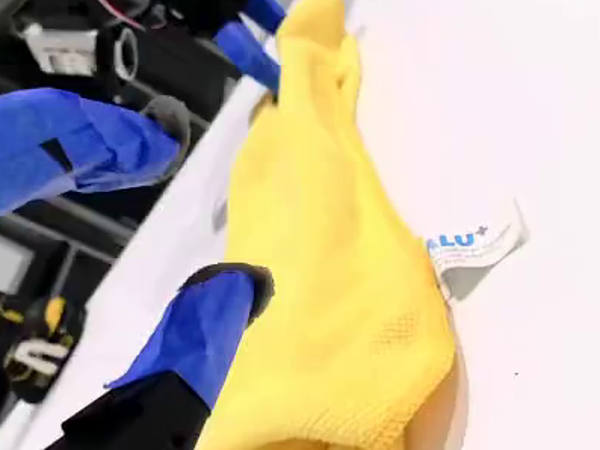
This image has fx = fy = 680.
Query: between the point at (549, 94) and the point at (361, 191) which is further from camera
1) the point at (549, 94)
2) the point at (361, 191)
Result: 2
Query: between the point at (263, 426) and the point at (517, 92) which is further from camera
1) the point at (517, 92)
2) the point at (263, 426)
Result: 1
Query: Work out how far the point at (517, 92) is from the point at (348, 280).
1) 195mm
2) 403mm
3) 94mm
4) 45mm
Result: 3
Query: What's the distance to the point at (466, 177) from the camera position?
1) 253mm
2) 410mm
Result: 1
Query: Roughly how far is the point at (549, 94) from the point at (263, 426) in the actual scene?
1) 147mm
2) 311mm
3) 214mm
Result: 1
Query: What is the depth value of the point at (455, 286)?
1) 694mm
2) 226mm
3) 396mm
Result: 2
